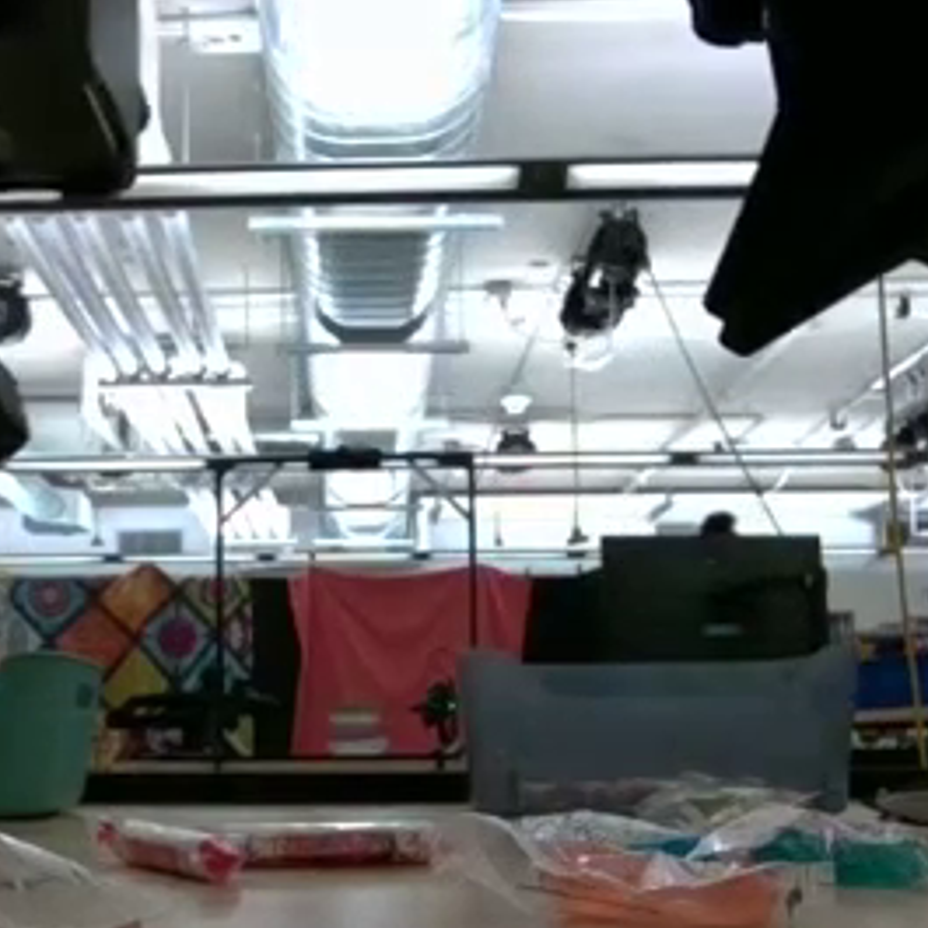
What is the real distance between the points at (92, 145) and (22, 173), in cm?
1.6
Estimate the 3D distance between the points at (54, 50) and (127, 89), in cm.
2.0
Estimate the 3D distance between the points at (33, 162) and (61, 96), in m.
0.021
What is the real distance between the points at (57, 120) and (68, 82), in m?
0.011
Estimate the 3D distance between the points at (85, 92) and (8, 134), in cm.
1.8
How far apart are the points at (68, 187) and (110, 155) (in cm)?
1.0
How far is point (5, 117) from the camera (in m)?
0.174
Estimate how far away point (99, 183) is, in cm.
18.9
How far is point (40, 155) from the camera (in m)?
0.185
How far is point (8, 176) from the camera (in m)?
0.191
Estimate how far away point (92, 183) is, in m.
0.190
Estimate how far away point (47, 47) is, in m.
0.157
